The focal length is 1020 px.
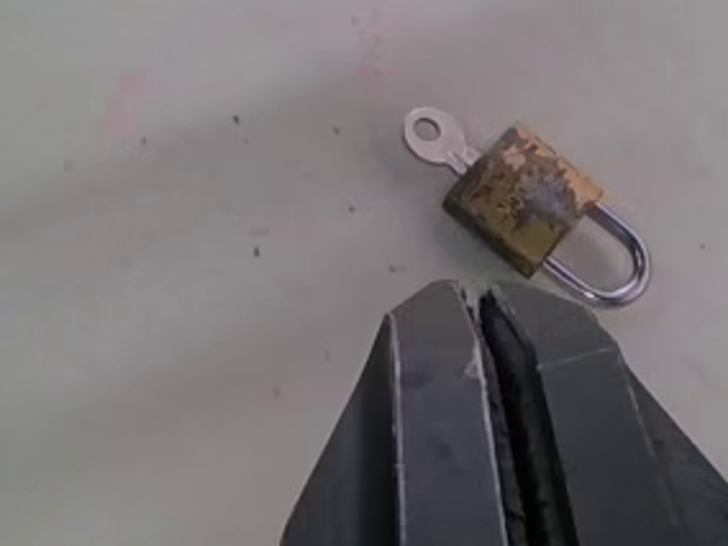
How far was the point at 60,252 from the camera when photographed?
0.572ft

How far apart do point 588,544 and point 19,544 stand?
0.11m

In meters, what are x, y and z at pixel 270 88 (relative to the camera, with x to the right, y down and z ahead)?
(-0.018, -0.035, 0.195)

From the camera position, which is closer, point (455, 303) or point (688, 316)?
point (455, 303)

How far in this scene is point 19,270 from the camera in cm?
17.2

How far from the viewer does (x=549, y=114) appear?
20.3 centimetres

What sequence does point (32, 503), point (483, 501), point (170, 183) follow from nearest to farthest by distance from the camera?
point (483, 501) < point (32, 503) < point (170, 183)

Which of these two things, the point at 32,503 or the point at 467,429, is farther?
the point at 32,503

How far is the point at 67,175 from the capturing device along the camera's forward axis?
18.1 centimetres

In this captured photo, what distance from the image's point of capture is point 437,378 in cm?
7.5

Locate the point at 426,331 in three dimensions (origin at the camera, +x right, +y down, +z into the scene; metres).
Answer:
(0.005, 0.005, 0.080)

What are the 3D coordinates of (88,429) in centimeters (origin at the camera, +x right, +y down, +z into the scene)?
(-4.4, 2.5, 16.1)

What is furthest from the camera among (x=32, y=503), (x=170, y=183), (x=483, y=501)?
(x=170, y=183)

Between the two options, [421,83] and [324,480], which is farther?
[421,83]

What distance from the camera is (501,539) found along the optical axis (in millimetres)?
63

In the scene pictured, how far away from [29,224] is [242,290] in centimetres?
3.8

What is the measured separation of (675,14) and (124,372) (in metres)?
0.14

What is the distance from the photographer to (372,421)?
0.236ft

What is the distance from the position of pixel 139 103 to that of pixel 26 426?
64 millimetres

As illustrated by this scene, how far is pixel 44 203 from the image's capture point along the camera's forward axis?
0.583 feet

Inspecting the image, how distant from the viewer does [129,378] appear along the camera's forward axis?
0.546ft

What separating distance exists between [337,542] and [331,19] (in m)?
0.15
